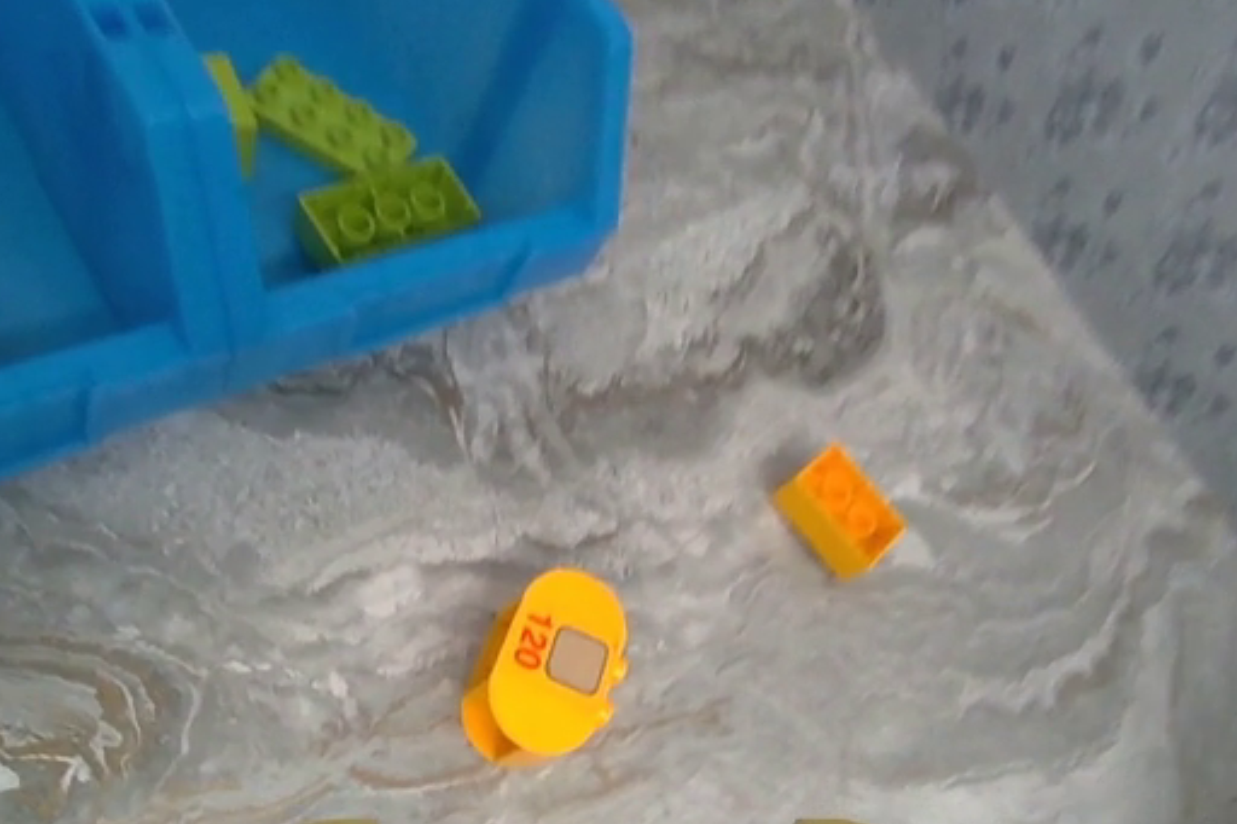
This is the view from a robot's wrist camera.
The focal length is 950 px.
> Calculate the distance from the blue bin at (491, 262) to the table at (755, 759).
205 millimeters.
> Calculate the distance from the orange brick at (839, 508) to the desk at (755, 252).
145 millimeters.
